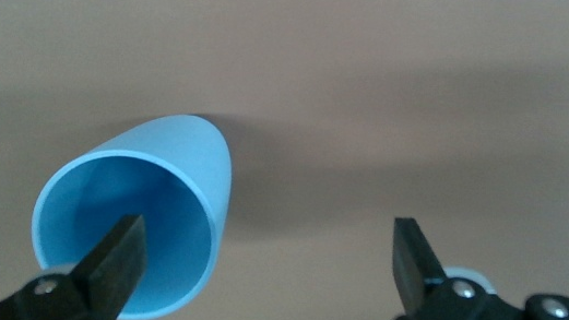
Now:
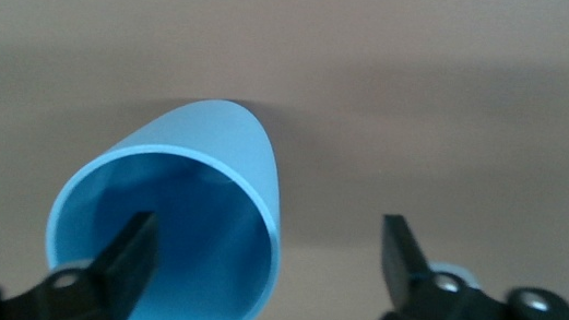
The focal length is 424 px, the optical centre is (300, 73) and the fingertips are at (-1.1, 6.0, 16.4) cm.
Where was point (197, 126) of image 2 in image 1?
[160, 136]
